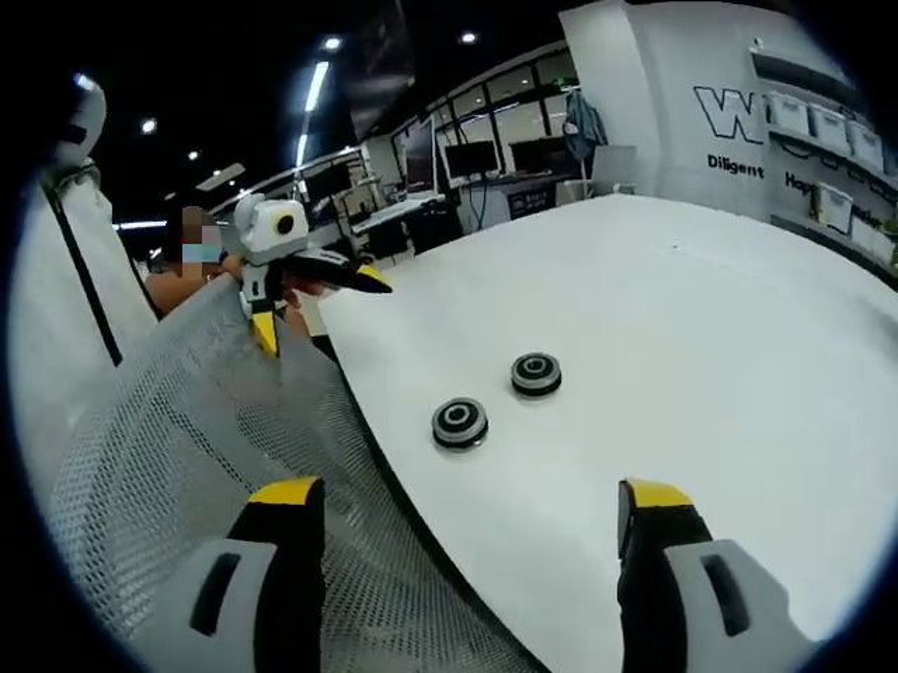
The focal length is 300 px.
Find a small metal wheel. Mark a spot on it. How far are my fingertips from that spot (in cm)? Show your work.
Where the fingertips would meet: at (470, 482), depth ~ 12.5 cm
Small metal wheel: at (459, 424), depth ~ 21.3 cm
Ahead = object depth - fingertip depth = 21.3 - 12.5 = 8.8 cm
Right of the fingertips ~ -0.6 cm
Down from the fingertips ~ -0.5 cm
Straight-line distance = sqrt(ahead**2 + right**2 + down**2) = sqrt(8.8**2 + (-0.6)**2 + (-0.5)**2) = 8.8 cm
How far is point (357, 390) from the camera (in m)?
0.31
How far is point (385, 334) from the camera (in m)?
0.39
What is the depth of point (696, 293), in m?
0.31
